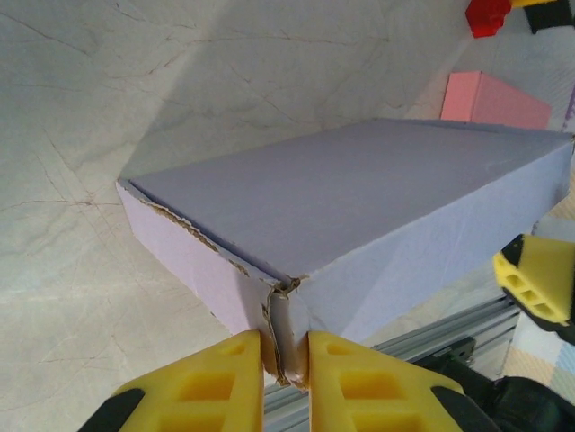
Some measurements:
**the pink box located at column 494, row 101 further than 200 millimetres from cam**
Yes

**What's the distance to the spot at column 511, row 378 from the camera position? Use a full sentence.**
Relative to the camera, the spot at column 511, row 378 sits at a depth of 409 millimetres.

**How much distance separates the camera from the spot at column 535, row 395? Use a full sentence.**
Seen from the camera, the spot at column 535, row 395 lies at a depth of 382 millimetres.

